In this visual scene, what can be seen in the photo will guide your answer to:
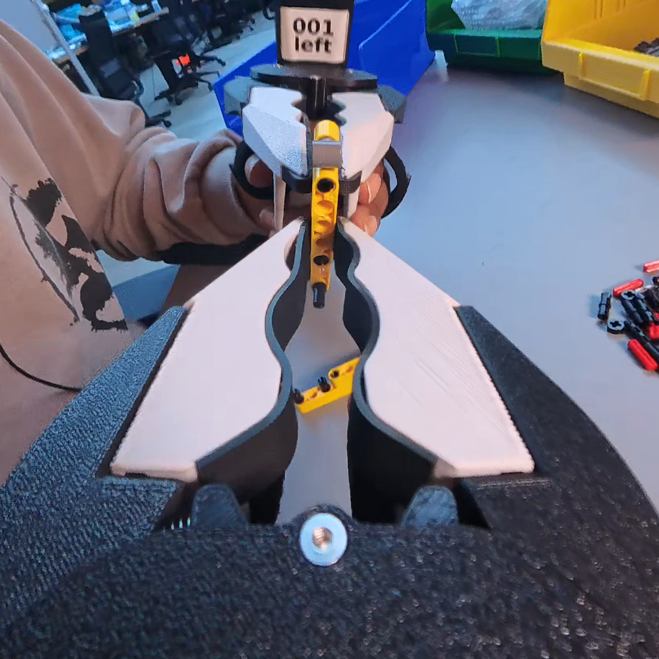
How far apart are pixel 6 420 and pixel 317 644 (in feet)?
0.718

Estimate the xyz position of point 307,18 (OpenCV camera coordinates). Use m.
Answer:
(-0.012, -0.179, 0.215)

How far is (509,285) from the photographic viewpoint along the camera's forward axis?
0.260 m

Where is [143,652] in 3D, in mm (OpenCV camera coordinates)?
(-19, 31, 49)

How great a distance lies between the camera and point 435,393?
7.8 cm

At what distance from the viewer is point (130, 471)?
67 millimetres

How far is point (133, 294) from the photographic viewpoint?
504mm

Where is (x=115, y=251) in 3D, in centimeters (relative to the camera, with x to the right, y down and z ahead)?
(-19.2, -7.6, 37.7)

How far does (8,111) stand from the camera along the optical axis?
0.852ft

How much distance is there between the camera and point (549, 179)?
1.036 feet

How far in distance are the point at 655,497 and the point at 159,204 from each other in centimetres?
35.0

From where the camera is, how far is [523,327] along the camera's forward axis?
0.238 metres

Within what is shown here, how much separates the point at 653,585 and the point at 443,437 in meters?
0.029

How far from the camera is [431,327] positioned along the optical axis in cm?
9.0

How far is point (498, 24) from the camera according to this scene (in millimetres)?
441
